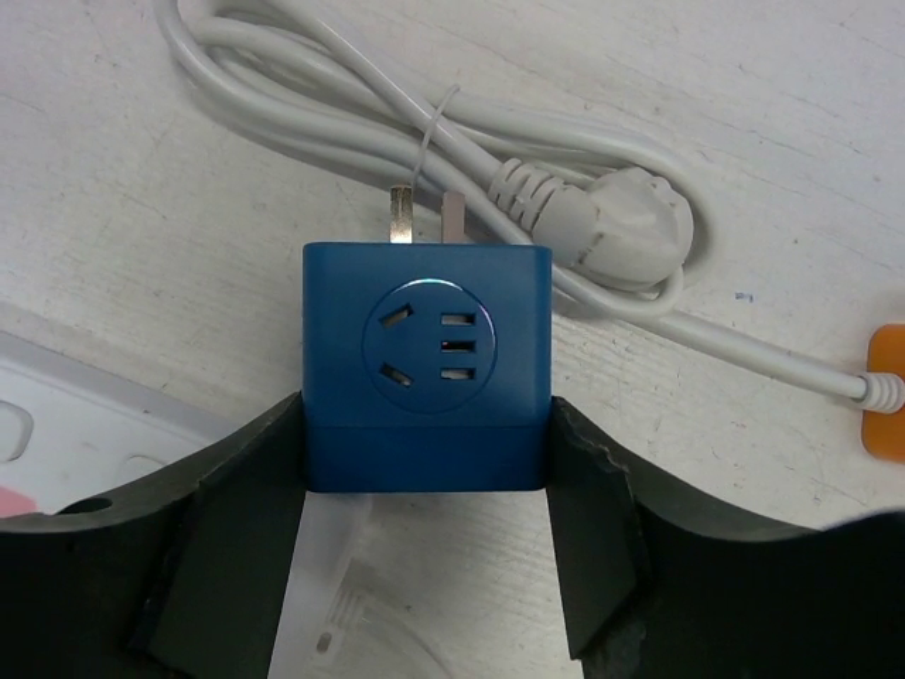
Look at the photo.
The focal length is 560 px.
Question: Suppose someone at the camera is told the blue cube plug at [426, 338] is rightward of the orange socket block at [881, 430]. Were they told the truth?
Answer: no

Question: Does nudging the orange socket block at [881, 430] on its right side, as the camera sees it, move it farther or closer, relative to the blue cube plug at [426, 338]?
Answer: closer

